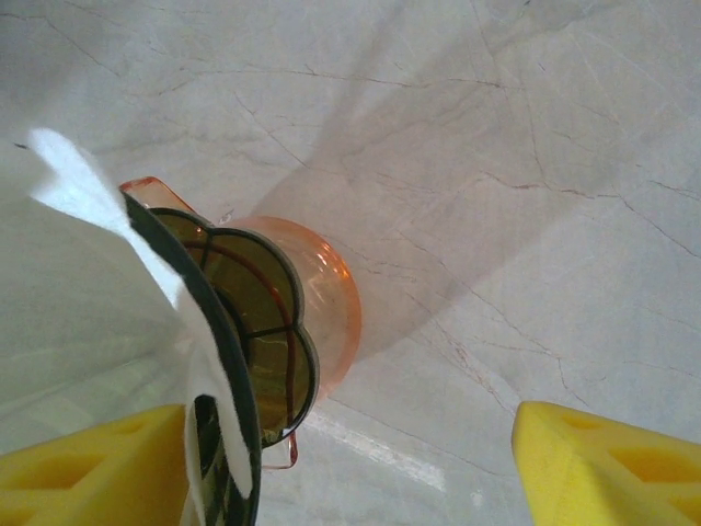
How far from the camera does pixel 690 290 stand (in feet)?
0.687

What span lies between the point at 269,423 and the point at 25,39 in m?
0.270

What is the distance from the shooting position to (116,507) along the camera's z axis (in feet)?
0.210

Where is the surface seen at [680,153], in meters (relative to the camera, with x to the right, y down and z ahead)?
(0.164, -0.054, 0.209)

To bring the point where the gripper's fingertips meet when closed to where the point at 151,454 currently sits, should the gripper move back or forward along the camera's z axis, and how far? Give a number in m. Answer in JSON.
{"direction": "back", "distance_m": 0.018}

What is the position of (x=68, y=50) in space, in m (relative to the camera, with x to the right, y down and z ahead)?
(-0.162, -0.125, 0.249)

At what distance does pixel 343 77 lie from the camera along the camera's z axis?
0.229 meters

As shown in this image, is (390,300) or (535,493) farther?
(390,300)

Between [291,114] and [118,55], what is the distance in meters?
0.109

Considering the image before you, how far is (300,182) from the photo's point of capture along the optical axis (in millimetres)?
233

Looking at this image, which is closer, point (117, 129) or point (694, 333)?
point (694, 333)

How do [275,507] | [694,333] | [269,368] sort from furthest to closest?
1. [275,507]
2. [694,333]
3. [269,368]

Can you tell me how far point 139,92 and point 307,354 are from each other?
19.5 centimetres

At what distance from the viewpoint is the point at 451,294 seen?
224 millimetres

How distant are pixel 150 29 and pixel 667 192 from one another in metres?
0.289

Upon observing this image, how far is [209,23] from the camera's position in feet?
0.780

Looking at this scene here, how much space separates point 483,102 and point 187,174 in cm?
16.4

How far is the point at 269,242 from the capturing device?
0.142 metres

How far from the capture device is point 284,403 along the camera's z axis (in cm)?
14.3

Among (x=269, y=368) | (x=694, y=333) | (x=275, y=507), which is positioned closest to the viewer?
(x=269, y=368)

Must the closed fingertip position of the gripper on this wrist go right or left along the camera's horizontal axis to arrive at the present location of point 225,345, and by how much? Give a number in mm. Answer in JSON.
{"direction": "left", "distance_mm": 21}

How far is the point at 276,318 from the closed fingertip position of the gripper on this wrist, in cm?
5.7

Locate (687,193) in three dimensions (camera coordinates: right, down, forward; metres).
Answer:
(0.167, -0.035, 0.209)

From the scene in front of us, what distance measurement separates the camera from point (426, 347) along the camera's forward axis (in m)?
0.226

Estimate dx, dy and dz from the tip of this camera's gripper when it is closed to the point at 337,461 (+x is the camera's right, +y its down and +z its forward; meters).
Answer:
(-0.006, 0.072, 0.141)

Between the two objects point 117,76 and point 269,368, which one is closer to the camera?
point 269,368

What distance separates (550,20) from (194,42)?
190 millimetres
